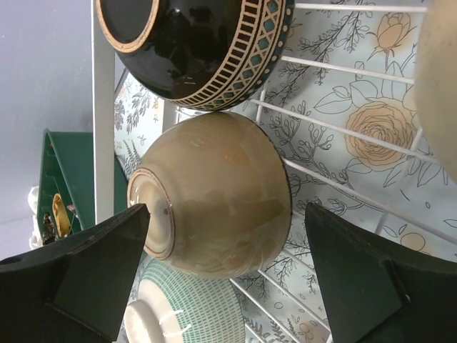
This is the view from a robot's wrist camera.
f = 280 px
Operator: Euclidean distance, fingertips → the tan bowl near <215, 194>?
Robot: Roughly 1.4 centimeters.
